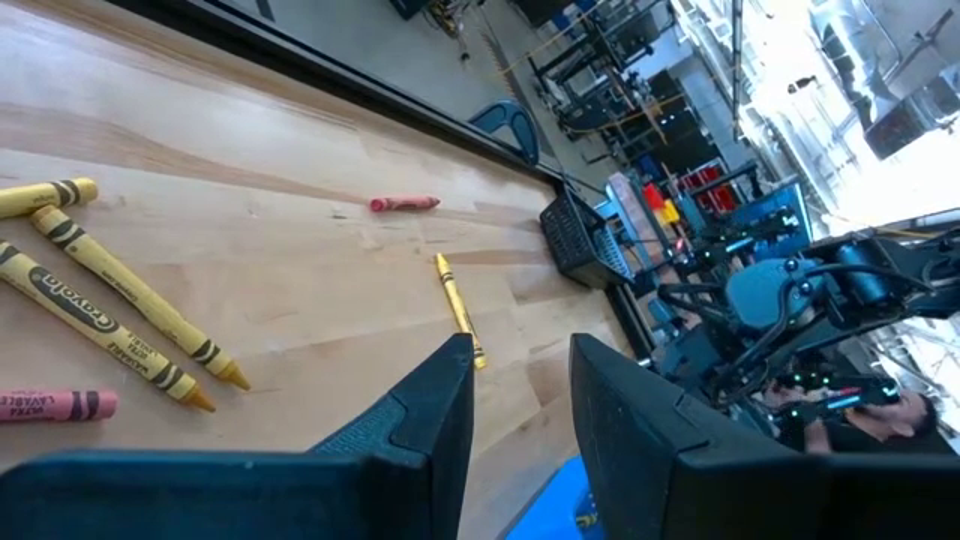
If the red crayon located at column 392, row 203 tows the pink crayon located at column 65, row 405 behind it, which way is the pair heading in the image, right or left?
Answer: Right
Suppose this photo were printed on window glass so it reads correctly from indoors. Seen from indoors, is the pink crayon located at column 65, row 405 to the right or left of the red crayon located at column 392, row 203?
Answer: Left
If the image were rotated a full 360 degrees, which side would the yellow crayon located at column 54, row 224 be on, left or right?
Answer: Left
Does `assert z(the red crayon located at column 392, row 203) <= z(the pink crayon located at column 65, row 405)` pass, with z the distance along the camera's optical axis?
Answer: No
